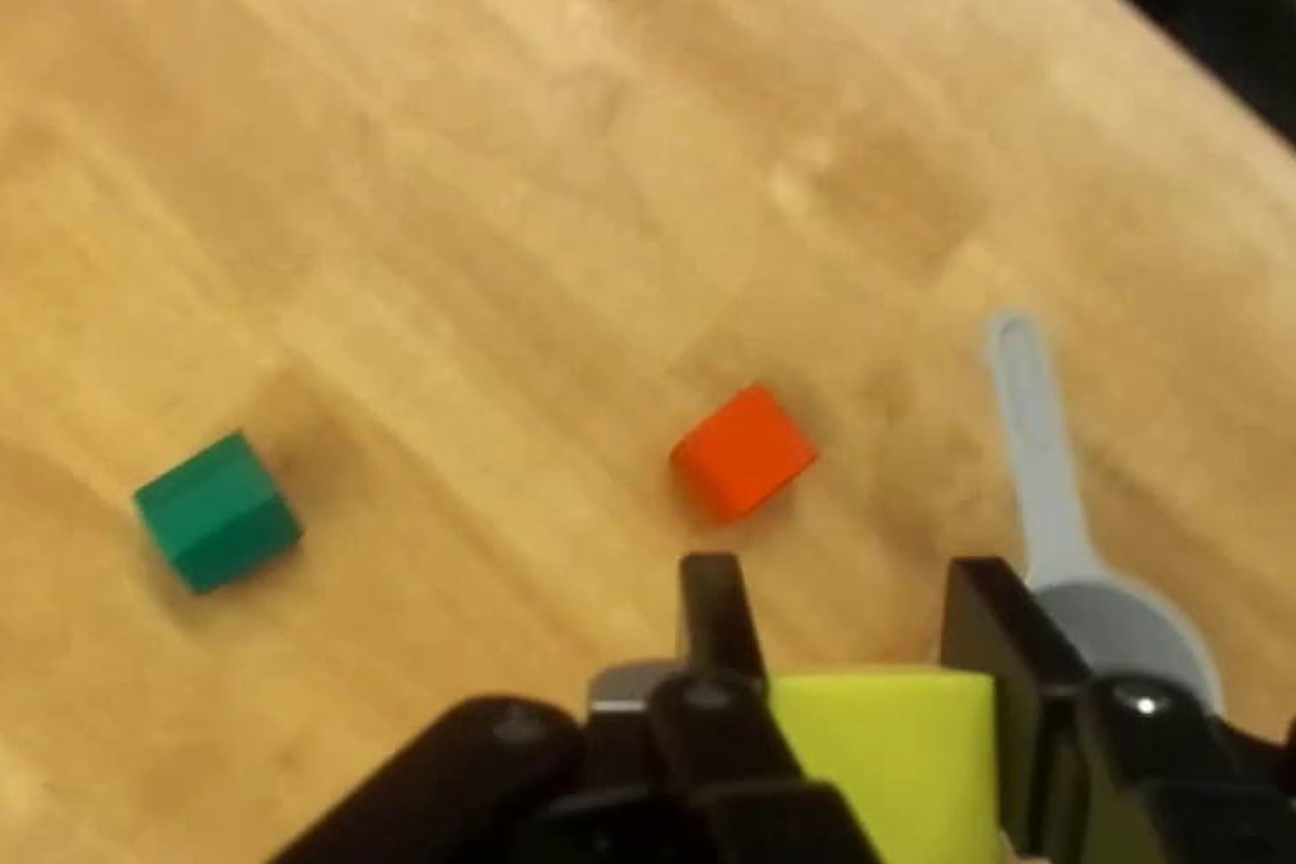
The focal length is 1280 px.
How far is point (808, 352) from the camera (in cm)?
45.4
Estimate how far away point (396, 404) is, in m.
0.43
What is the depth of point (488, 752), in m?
0.12
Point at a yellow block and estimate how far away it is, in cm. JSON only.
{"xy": [889, 728], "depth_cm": 14.5}
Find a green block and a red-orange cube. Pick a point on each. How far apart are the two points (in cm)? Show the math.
Green block: pixel (212, 509), depth ≈ 38.6 cm
Red-orange cube: pixel (740, 453), depth ≈ 41.6 cm
Difference in the image plane ≈ 16.3 cm
Depth difference = 41.6 − 38.6 = 3.0 cm
Distance = √(difference in the image plane² + depth difference²) = √(16.3² + 3.0²) = 16.6 cm
